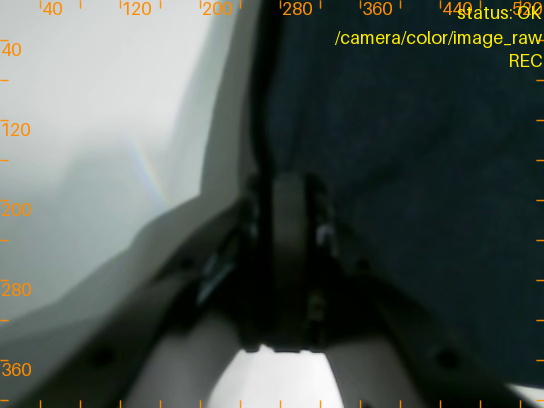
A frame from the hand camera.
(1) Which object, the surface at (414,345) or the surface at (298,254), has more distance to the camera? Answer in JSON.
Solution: {"answer": "surface at (298,254)"}
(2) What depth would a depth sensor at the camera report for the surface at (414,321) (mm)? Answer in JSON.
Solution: {"answer_mm": 68}
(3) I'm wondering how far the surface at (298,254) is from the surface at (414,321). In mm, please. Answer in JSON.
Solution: {"answer_mm": 34}
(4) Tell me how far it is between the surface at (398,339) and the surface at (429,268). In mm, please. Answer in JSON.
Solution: {"answer_mm": 93}
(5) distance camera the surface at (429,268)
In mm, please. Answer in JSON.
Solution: {"answer_mm": 150}
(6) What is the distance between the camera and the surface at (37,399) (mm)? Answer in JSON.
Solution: {"answer_mm": 55}
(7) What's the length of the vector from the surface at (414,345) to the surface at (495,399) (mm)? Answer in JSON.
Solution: {"answer_mm": 12}
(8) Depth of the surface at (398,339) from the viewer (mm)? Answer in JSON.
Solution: {"answer_mm": 65}
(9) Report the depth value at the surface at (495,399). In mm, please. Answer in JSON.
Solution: {"answer_mm": 55}
